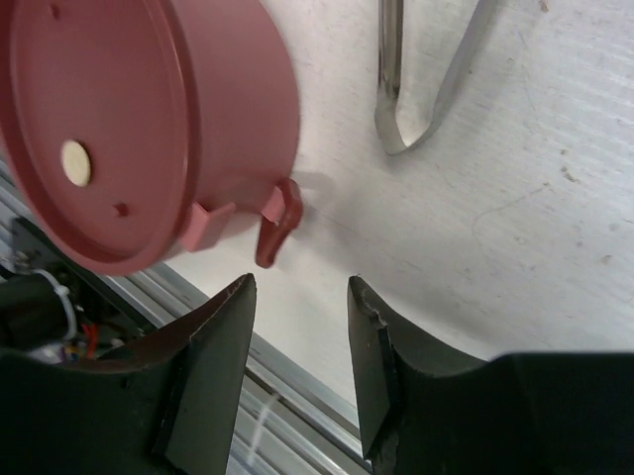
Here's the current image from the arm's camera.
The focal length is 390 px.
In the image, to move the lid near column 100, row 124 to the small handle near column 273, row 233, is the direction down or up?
down
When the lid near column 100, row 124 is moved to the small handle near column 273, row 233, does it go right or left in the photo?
right
